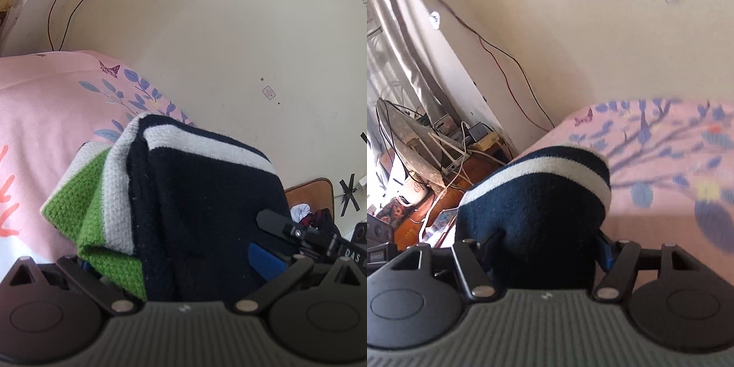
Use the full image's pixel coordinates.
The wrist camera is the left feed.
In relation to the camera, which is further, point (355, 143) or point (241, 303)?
point (355, 143)

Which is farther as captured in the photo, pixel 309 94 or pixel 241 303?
pixel 309 94

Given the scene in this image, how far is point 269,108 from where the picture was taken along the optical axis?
0.482 m

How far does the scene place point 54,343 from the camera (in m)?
0.036

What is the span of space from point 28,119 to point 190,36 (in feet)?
1.317

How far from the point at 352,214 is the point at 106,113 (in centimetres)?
91.7

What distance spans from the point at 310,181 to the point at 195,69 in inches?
18.83

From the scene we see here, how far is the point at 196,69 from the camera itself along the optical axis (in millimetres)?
445

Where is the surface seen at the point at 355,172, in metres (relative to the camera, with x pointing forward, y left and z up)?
(0.553, -0.595, 0.047)

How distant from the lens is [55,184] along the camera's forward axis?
0.143 m

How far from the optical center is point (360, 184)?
557mm

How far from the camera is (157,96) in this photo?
471 mm

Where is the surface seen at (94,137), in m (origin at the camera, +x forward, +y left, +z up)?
(0.217, 0.098, 0.051)

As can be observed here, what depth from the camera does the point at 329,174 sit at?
56.8cm

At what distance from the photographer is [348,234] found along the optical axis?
71.1cm

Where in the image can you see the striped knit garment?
(193,203)

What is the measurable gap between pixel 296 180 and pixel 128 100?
53.1cm

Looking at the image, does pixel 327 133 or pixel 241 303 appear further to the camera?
pixel 327 133
